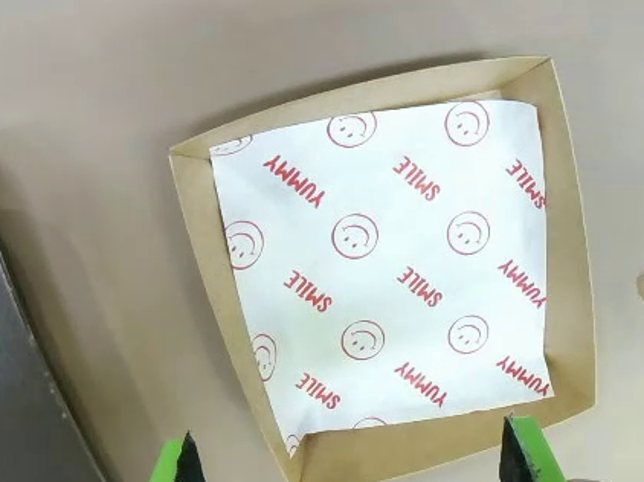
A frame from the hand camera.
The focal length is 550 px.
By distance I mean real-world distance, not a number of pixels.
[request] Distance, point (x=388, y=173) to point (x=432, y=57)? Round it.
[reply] Approx. 5 cm.
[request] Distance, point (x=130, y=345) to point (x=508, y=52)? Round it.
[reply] Approx. 19 cm.
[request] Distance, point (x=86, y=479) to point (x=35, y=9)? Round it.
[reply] Approx. 21 cm.
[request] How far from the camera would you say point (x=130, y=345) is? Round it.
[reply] Approx. 22 cm.
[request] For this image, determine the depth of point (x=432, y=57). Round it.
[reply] Approx. 20 cm.
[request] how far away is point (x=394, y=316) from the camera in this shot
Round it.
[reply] Approx. 22 cm.
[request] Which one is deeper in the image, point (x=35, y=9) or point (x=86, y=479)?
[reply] Point (x=86, y=479).
